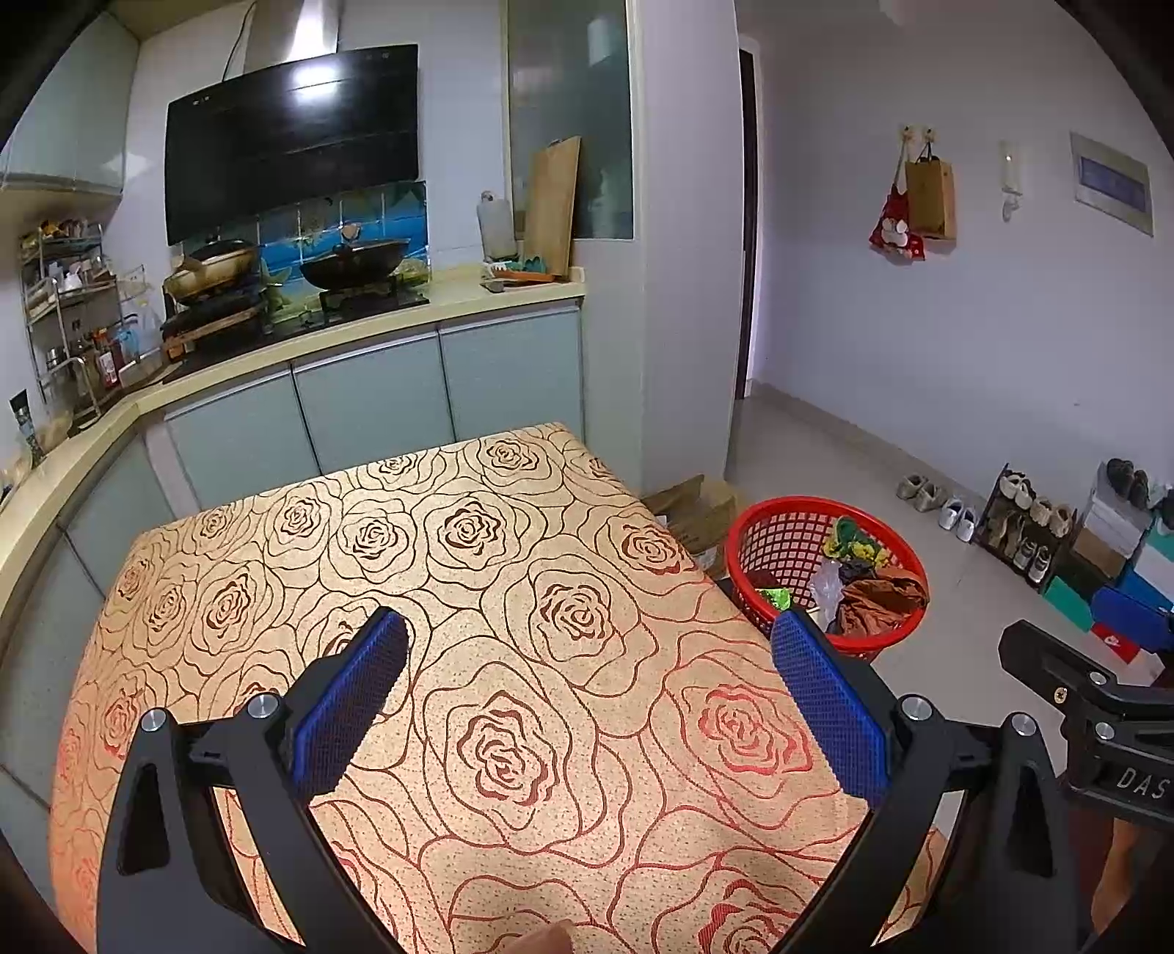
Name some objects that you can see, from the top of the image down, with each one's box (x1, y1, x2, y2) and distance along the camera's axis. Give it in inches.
1. wooden cutting board: [523, 136, 581, 277], 40.5 in
2. black wok: [300, 239, 409, 291], 36.6 in
3. shoe: [914, 481, 947, 513], 56.8 in
4. shoe: [938, 496, 964, 531], 53.0 in
5. red plastic basket: [726, 497, 928, 660], 18.4 in
6. shoe: [955, 507, 977, 543], 50.9 in
7. brown cloth: [837, 566, 929, 636], 13.0 in

